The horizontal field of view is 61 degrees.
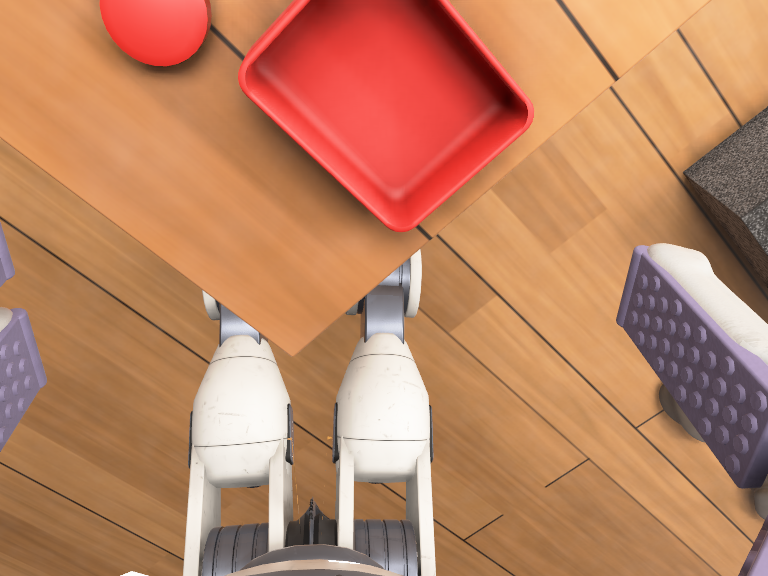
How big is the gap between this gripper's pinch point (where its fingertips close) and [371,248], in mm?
222

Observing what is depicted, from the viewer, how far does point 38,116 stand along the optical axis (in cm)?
30.6

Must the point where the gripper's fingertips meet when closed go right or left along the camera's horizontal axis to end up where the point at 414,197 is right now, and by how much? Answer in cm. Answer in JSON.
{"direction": "right", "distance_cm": 2.5}

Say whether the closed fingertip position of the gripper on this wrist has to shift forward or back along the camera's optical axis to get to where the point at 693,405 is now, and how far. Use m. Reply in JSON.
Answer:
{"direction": "back", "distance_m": 0.021}

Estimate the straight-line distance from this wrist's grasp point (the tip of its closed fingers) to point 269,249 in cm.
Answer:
22.4

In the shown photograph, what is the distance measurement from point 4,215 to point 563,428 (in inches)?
47.83

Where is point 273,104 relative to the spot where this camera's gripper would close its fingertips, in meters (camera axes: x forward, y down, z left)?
(0.153, -0.079, 0.038)

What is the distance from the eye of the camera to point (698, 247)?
1.28m

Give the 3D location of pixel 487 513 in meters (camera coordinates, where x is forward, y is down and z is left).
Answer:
(1.631, 0.560, -0.257)

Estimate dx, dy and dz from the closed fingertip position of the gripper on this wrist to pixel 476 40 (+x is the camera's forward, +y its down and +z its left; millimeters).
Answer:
(135, -100, -48)

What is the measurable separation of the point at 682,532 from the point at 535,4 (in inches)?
69.68

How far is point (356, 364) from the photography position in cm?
72.4

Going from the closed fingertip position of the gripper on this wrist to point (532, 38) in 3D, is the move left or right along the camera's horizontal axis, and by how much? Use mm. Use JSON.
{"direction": "right", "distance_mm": 79}

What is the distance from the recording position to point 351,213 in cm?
34.2

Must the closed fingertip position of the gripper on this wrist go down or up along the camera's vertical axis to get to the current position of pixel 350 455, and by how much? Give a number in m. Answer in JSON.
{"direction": "down", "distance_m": 0.174}

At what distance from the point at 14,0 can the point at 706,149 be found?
3.823 feet

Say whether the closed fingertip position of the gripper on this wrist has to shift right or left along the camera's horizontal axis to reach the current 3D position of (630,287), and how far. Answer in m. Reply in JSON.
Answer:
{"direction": "right", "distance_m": 0.060}

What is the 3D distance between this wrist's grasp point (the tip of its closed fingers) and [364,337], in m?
0.62

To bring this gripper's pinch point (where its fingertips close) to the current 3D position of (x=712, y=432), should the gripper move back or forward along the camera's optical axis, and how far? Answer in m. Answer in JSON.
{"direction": "back", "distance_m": 0.025}

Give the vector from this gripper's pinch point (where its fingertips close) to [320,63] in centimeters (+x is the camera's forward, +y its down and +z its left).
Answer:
(16.7, -10.2, 1.9)
